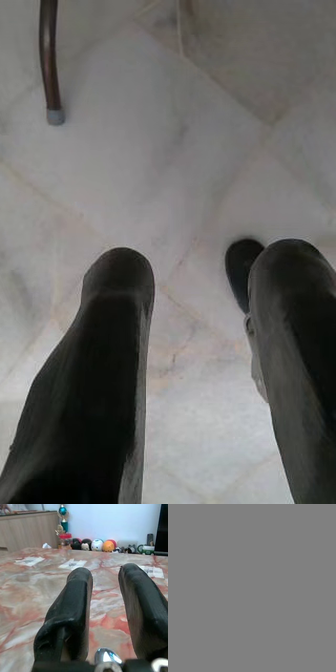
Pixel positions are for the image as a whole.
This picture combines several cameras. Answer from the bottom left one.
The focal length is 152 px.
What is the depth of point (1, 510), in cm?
109.6
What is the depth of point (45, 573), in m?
0.559
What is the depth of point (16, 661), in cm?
24.8
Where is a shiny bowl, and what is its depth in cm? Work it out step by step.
Position in the image: (108, 656)
Opposite edges: (94, 656), (118, 655)
Size in pixels = √((118 - 94)² + (656 - 655)²) = 24 px
Real size ≈ 3.9 cm
Distance from the camera = focal length × real size / size in pixels = 152 × 3.9 / 24 = 24.7 cm
